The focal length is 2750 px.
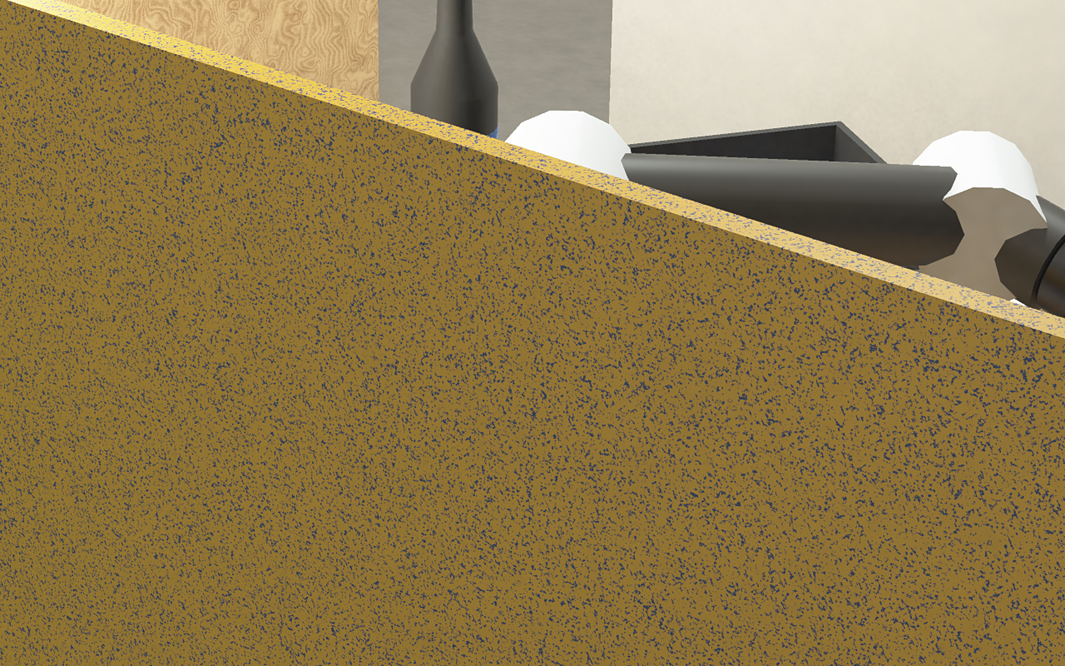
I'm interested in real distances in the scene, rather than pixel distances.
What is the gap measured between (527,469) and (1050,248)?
46.0 centimetres

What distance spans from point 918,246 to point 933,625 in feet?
1.515

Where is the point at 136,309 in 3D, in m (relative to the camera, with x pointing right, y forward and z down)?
(-0.257, 1.787, -0.015)

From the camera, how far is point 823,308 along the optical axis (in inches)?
56.58

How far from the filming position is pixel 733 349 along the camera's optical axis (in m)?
1.485

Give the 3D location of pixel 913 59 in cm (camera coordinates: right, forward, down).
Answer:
(36.0, 260.0, -25.8)

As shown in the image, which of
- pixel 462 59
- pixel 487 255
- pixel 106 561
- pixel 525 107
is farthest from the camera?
pixel 525 107

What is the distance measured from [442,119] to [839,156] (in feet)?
1.122

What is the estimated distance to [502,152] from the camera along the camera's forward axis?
1.548 m

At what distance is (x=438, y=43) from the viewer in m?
2.349

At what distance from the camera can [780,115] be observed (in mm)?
2720

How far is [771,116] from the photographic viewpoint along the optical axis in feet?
8.947

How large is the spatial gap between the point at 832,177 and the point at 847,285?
0.421 metres

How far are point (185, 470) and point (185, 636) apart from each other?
0.436 ft

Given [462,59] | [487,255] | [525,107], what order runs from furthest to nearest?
[525,107] → [462,59] → [487,255]

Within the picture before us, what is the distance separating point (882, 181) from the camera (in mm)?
1855

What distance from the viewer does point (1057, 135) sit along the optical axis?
2532mm

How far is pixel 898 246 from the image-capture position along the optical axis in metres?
1.863

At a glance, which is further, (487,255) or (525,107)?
(525,107)

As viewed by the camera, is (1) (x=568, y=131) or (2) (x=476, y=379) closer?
(2) (x=476, y=379)

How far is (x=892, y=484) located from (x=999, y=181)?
0.482 m

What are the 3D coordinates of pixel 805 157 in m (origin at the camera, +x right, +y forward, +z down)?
(0.234, 2.361, -0.150)

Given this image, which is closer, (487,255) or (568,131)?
(487,255)
